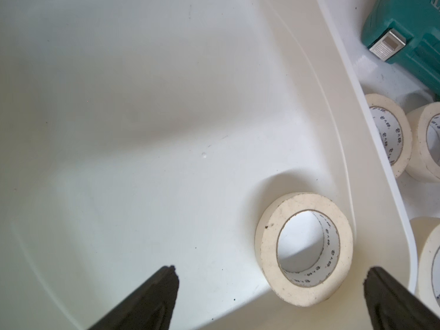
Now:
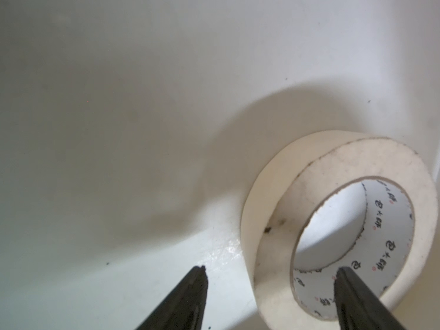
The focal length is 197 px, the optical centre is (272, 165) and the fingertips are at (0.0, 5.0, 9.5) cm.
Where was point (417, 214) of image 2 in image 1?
[339, 231]
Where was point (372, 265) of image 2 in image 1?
[325, 265]
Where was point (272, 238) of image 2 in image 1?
[268, 231]
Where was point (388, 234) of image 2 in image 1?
[331, 247]
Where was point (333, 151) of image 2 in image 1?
[292, 197]
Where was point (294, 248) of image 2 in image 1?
[277, 238]
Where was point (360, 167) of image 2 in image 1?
[305, 204]
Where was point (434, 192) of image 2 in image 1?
[346, 221]
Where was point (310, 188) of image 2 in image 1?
[283, 211]
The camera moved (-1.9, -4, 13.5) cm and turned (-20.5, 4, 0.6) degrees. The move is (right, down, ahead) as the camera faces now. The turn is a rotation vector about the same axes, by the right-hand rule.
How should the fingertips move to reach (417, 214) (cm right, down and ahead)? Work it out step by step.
Match in image 1: (339, 231)
Lens distortion: small
Without the rotation = (339, 231) rotated by (20.5, -4, -0.6) degrees = (321, 157)
Disparity in x = 321 - 417 = -96 px
Pixels from centre = 321 - 272 = 49 px
Depth = (focal length * move right - pixels from centre * move ahead) / disparity = (197 * (-1.9) - 49 * 13.5) / (-96) = (-374.3 - 661.5) / (-96) = -1035.8 / (-96) = 10.8 cm
Right of the camera ~ 8.0 cm
Down from the camera ~ 2.5 cm
From the fingertips = (right, down, depth) - fingertips = (8.0, 2.5, 10.8) - (0.0, 5.0, 9.5) = (8.0, -2.5, 1.3) cm
Would closing now pinch that exact spot? no
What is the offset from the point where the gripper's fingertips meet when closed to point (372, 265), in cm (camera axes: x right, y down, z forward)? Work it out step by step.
Match in image 1: (325, 265)
Lens distortion: small
Without the rotation = (325, 265) rotated by (20.5, -4, -0.6) degrees = (306, 186)
Disparity in y = 186 - 265 = -79 px
Pixels from centre = 186 - 165 = 21 px
Depth = (focal length * move down - pixels from centre * move ahead) / disparity = (197 * (-4) - 21 * 13.5) / (-79) = (-788 - 283.5) / (-79) = -1071.5 / (-79) = 13.6 cm
Right of the camera ~ 7.0 cm
Down from the camera ~ 6.4 cm
From the fingertips = (right, down, depth) - fingertips = (7.0, 6.4, 13.6) - (0.0, 5.0, 9.5) = (7.0, 1.4, 4.1) cm
Would closing now pinch that exact spot? no
